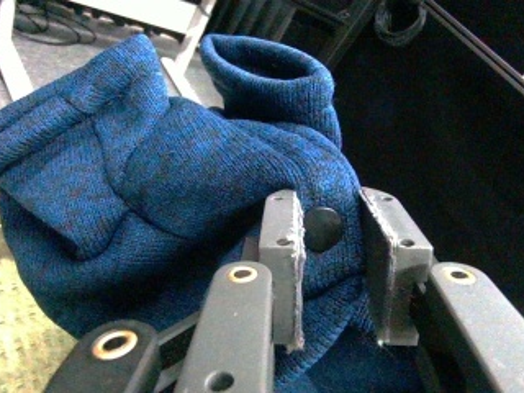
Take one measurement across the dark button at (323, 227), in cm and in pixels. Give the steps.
Real size ~ 1.4 cm
Endpoints: (323, 207), (323, 251)
Apparent size = 251 - 207 = 44 px
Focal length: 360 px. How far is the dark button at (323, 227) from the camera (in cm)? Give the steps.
Distance from the camera = focal length * real size / apparent size = 360 * 1.4 / 44 = 11.5 cm
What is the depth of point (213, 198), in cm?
11.3
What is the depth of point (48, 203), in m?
0.115
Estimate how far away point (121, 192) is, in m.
0.125
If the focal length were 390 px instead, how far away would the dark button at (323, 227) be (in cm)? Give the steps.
Distance from the camera = focal length * real size / apparent size = 390 * 1.4 / 44 = 12.4 cm
